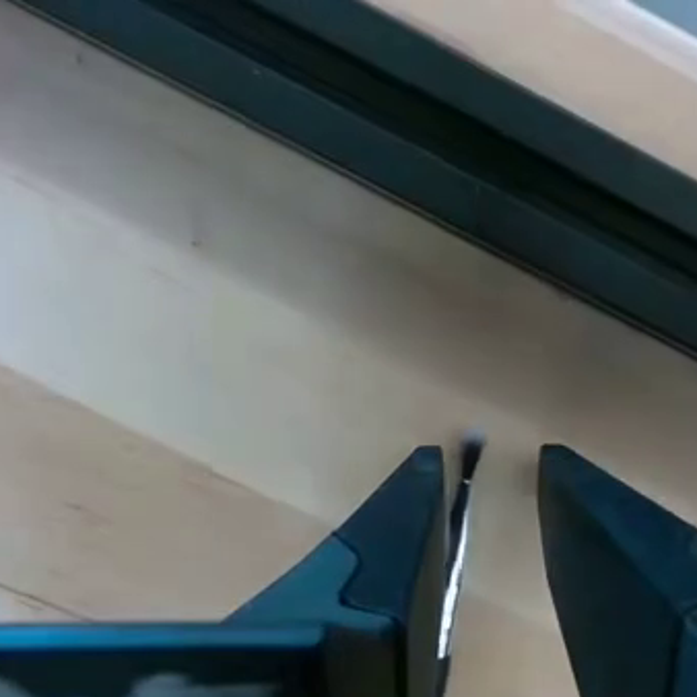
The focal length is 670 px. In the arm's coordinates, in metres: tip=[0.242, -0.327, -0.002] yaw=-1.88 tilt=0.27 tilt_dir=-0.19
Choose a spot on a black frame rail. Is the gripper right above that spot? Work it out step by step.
Black frame rail: at (609, 196)
Where the gripper would land: (502, 473)
Offset right in the image ≈ 0.014 m
Offset up in the image ≈ 0.043 m
Image right, in the arm's axes = (cos(yaw), sin(yaw)) = (cos(-1.88), sin(-1.88)) = (-0.304, -0.953)
Image up, in the arm's axes = (-sin(yaw), cos(yaw)) = (0.953, -0.304)
Move = offset right * image right + offset up * image up = 0.014 * (-0.304, -0.953) + 0.043 * (0.953, -0.304) = (0.037, -0.026) m
New position = tip + move = (0.242, -0.327) + (0.037, -0.026) = (0.279, -0.353) m
Length of the move = sqrt(0.037^2 + (-0.026)^2) = 0.045 m
Lined up (within 0.02 m)? 0.045 >= 0.02, so no
